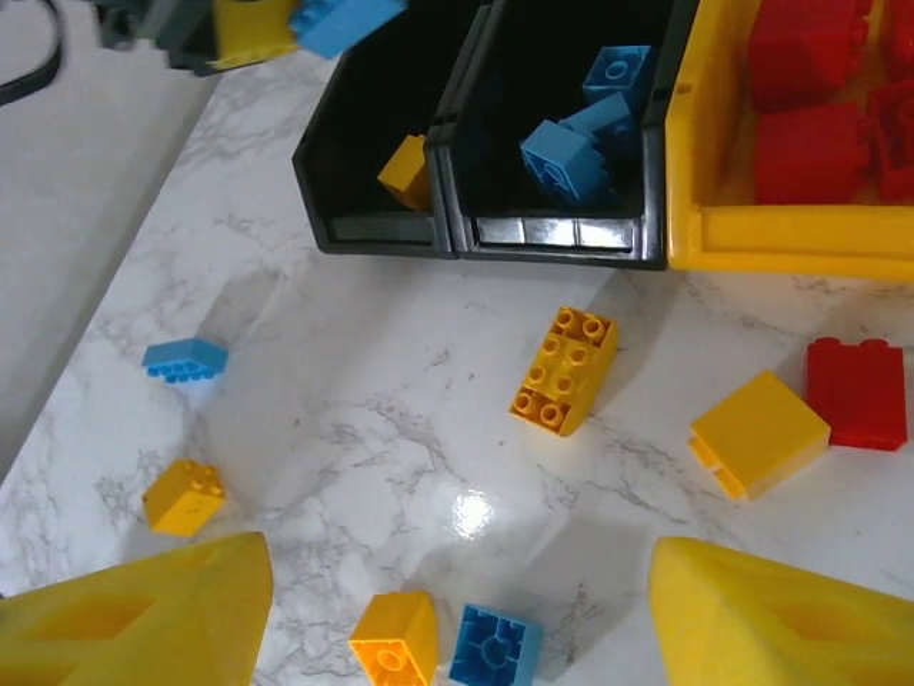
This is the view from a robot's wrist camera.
> In a sideways sweep starting at the far left edge of the camera view, does the gripper line up with the yellow lego at <576, 356> before or after its current spot? Answer in JSON.
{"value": "after"}
> If I pad the canvas so the yellow bin at <719, 227> ends up centred, which side needs no padding, right or left? Answer in JSON.
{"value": "left"}
